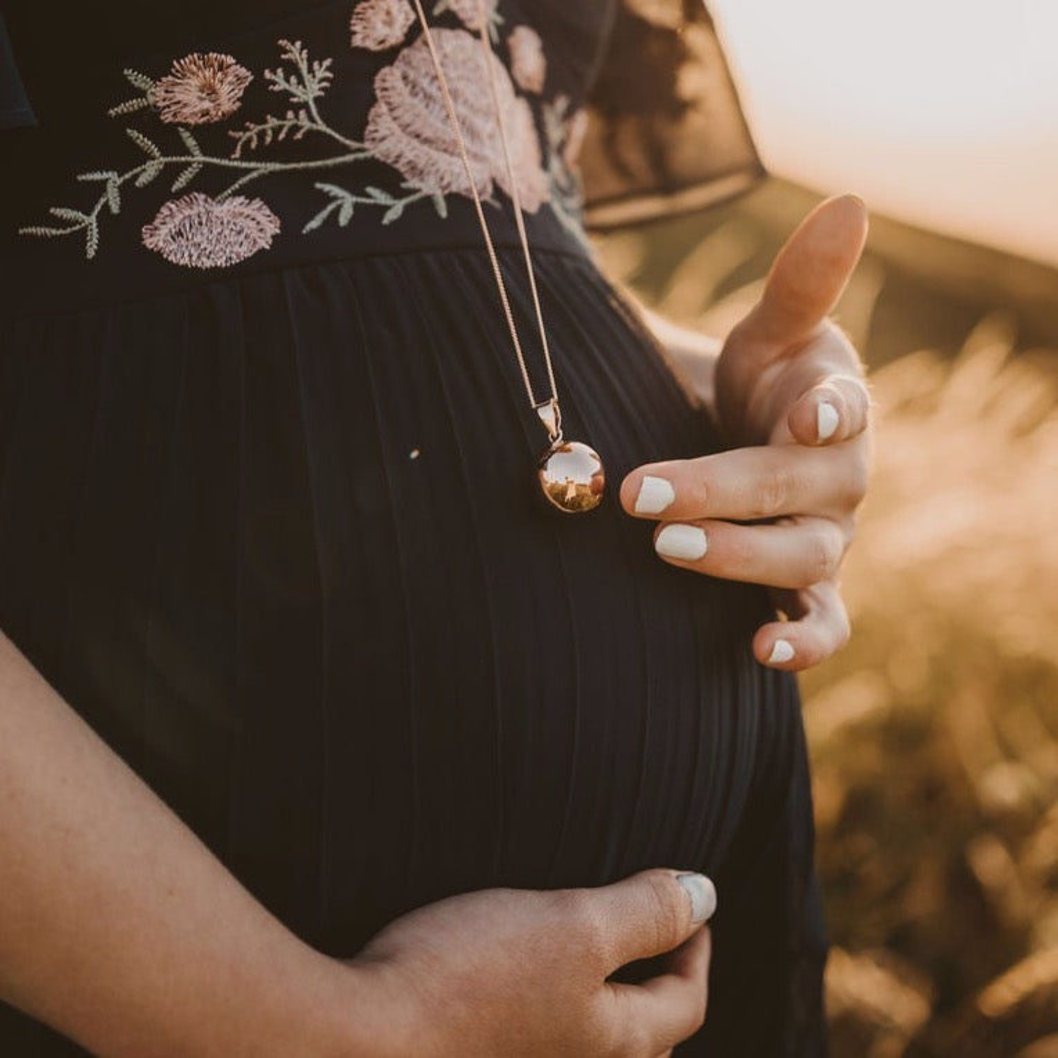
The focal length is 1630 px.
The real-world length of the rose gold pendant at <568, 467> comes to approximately 2.8 cm.
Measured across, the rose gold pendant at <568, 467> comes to 1.5 cm.
